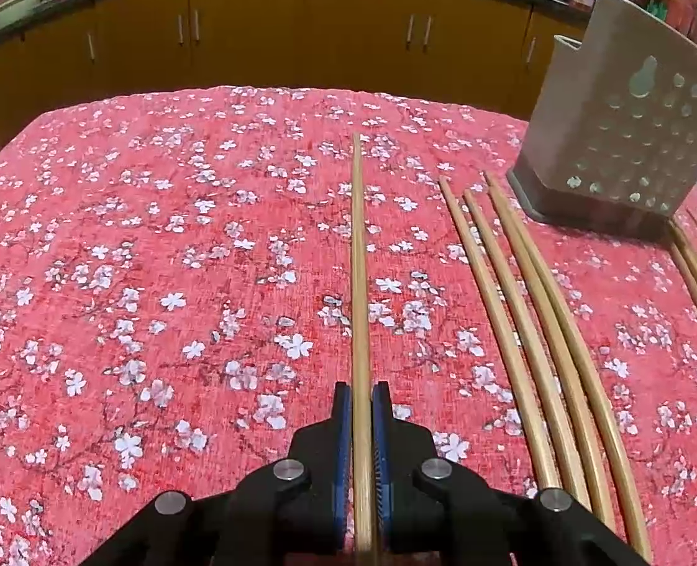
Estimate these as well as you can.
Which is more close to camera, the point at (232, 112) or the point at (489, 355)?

the point at (489, 355)

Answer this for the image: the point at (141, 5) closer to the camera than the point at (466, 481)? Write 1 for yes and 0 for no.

0

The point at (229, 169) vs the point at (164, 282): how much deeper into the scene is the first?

roughly 6.1cm

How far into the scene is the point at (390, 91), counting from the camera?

roughly 122.1cm

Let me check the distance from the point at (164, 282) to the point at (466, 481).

roughly 14.3cm

